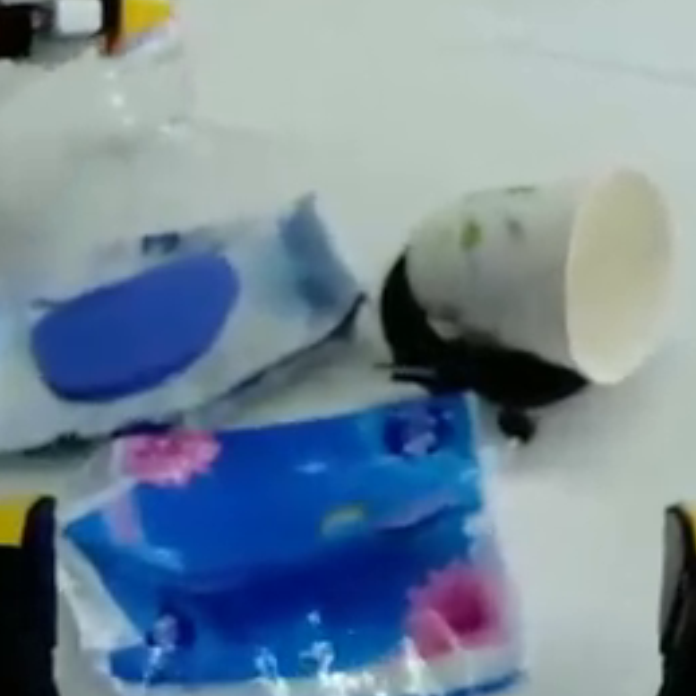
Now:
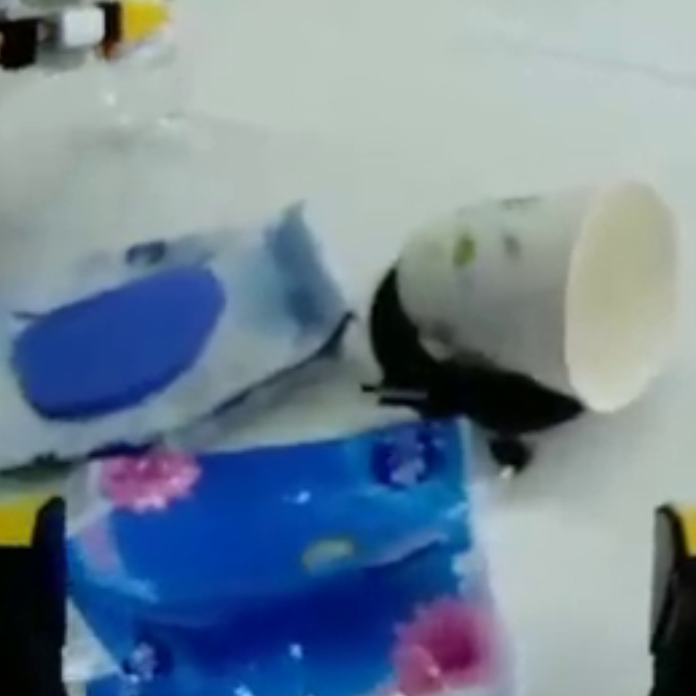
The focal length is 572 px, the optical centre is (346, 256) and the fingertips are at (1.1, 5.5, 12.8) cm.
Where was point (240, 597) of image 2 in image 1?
[260, 564]
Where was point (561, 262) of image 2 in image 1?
[561, 245]
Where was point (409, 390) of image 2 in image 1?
[419, 368]
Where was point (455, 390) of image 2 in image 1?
[463, 367]
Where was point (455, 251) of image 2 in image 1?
[462, 236]
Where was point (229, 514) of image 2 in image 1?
[247, 488]
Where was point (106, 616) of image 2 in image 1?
[129, 586]
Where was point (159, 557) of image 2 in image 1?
[181, 528]
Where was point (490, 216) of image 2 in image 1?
[494, 202]
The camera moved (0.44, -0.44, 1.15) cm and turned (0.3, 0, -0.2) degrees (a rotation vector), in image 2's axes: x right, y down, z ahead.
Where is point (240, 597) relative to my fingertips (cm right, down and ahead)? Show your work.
In image 1: (260, 564)
Lens distortion: too large to triangulate
Depth by eye ~ 13.6 cm
Right of the camera ~ -2.9 cm
Down from the camera ~ 9.5 cm
Offset = (right, down, depth) - fingertips = (-2.9, 9.5, 13.6) - (1.1, 5.5, 12.8) = (-4.0, 4.0, 0.8) cm
Would the fingertips close on that exact spot? no
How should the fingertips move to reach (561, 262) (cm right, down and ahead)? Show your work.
In image 1: (561, 245)
Lens distortion: too large to triangulate
Depth by eye ~ 14.1 cm
Right of the camera ~ 5.6 cm
Down from the camera ~ 0.2 cm
Offset = (right, down, depth) - fingertips = (5.6, 0.2, 14.1) - (1.1, 5.5, 12.8) = (4.5, -5.3, 1.3) cm
Would the fingertips close on that exact spot? no
